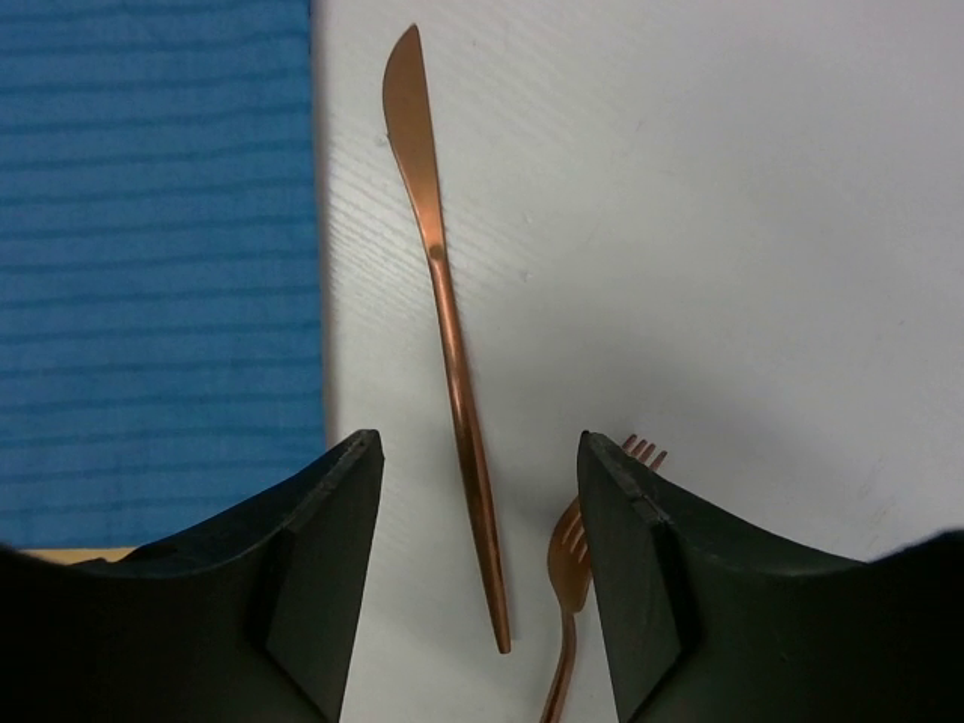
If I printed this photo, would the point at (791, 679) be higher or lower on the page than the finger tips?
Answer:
lower
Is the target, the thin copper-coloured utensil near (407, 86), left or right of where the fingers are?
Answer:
left
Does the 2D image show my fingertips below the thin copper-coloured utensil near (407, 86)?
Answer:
yes
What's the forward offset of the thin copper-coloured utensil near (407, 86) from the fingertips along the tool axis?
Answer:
roughly 4.5in
